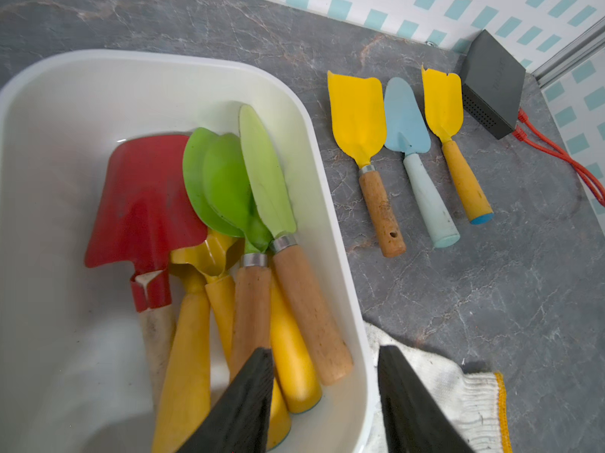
### Say which is more distant from the camera: point column 20, row 85 or point column 560, row 364.
Point column 560, row 364.

### farther from camera: point column 98, row 403 than point column 219, row 45?
No.

### Tell me the depth offset from point column 361, row 163 to point column 545, row 93.
25.3 cm.

